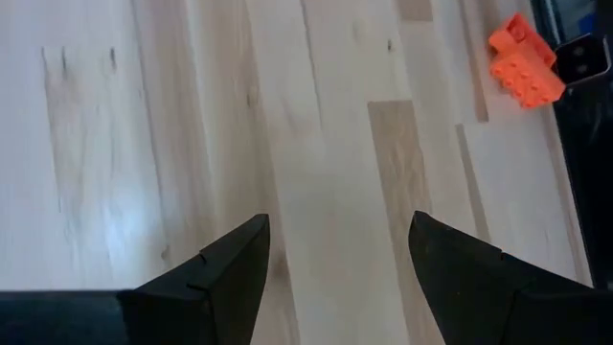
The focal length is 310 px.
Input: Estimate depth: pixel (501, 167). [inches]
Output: 11.8
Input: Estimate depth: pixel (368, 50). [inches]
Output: 10.5
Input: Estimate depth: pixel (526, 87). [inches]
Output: 11.9
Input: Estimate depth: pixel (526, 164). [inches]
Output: 12.3
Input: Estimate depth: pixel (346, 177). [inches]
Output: 9.6
